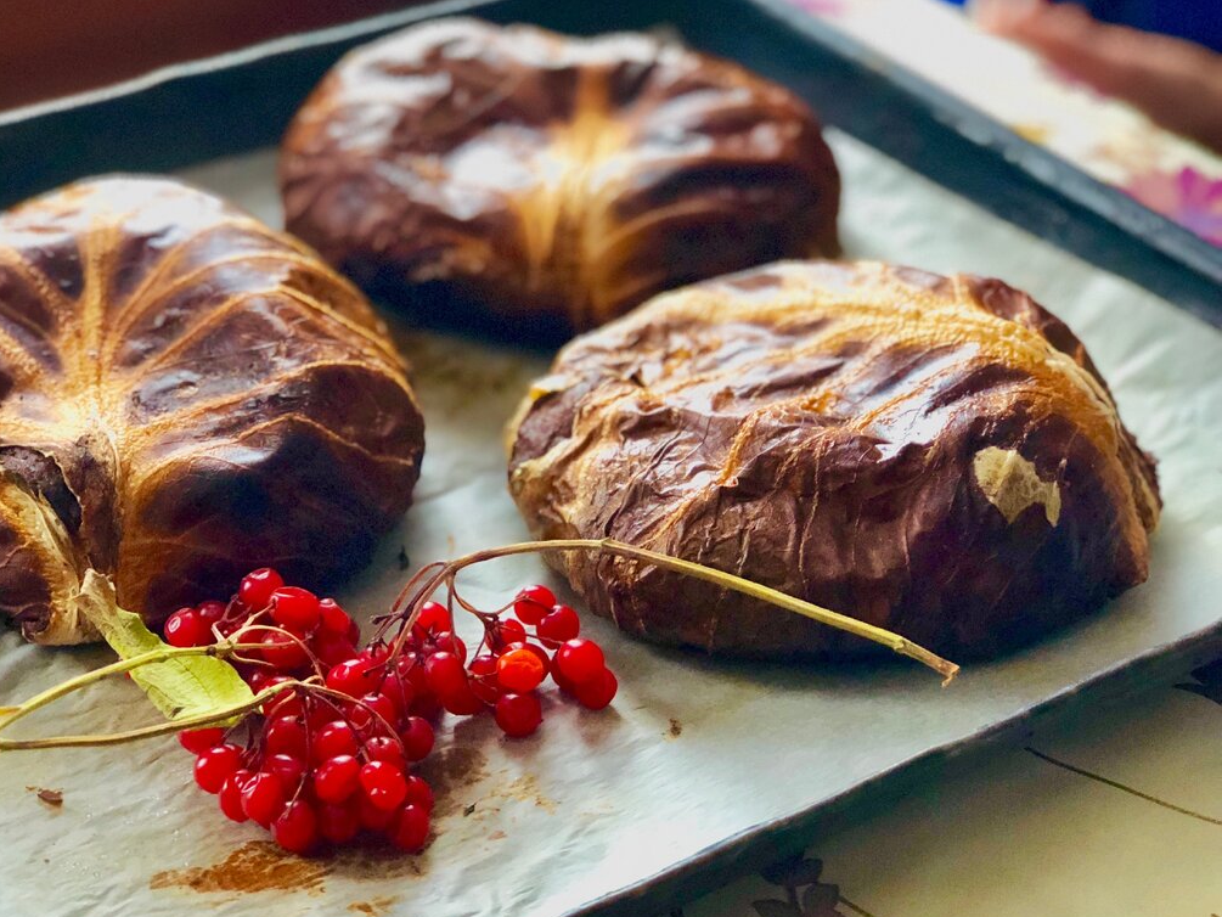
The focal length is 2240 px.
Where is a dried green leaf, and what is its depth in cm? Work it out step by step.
Position in the image: (169, 674)
Opposite edges: (79, 594), (229, 708)
Size in the image = √((229 − 79)² + (708 − 594)²) = 188 px
True size ≈ 4.0 cm
Distance = focal length × true size / size in the image = 2240 × 4.0 / 188 = 47.7 cm
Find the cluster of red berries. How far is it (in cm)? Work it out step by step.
Position in the image: (369, 703)
Opposite edges: (185, 743), (601, 651)
Size in the image = √((601 − 185)² + (743 − 651)²) = 426 px
True size ≈ 9.4 cm
Distance = focal length × true size / size in the image = 2240 × 9.4 / 426 = 49.4 cm
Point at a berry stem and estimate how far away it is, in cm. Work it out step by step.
Position in the image: (691, 572)
Opposite edges: (420, 572), (953, 664)
Size in the image = √((953 − 420)² + (664 − 572)²) = 541 px
True size ≈ 11.9 cm
Distance = focal length × true size / size in the image = 2240 × 11.9 / 541 = 49.3 cm
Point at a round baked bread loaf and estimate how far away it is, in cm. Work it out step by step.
Position in the image: (838, 460)
Opposite edges: (510, 438), (1154, 482)
Size in the image = √((1154 − 510)² + (482 − 438)²) = 646 px
True size ≈ 15.0 cm
Distance = focal length × true size / size in the image = 2240 × 15.0 / 646 = 52.0 cm
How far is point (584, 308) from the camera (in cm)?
64.3
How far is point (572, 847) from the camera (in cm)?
47.9
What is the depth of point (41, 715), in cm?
51.6
